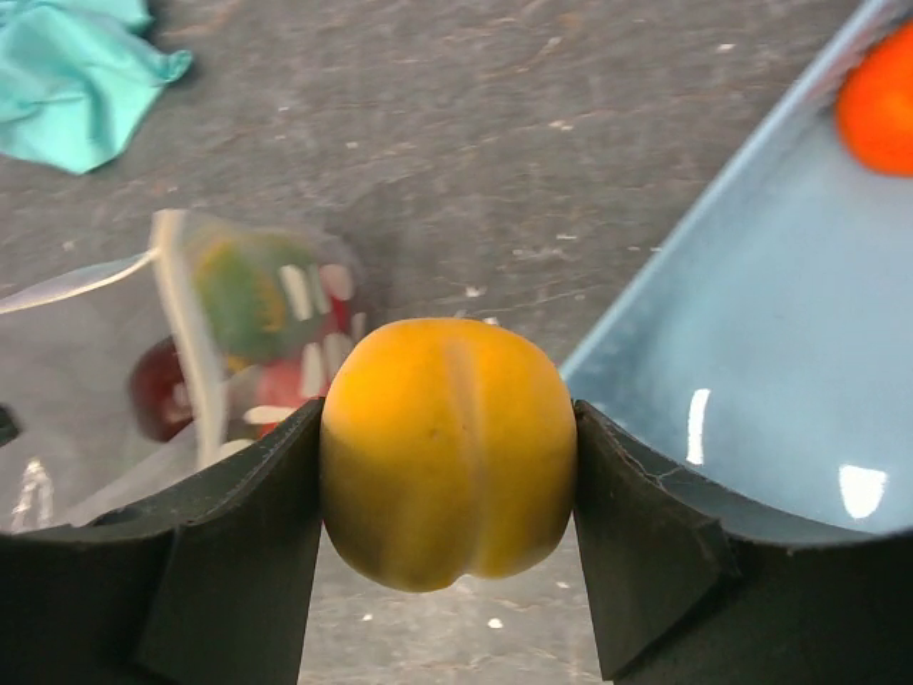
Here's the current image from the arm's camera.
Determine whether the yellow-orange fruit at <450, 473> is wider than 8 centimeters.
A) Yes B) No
B
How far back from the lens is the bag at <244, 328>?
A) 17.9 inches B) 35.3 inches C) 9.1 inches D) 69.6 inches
C
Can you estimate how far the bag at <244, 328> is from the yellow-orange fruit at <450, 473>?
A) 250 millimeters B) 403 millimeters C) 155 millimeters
C
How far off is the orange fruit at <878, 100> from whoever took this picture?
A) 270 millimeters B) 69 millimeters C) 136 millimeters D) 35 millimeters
A
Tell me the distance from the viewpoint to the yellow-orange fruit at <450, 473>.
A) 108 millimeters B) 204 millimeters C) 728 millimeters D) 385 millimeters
A
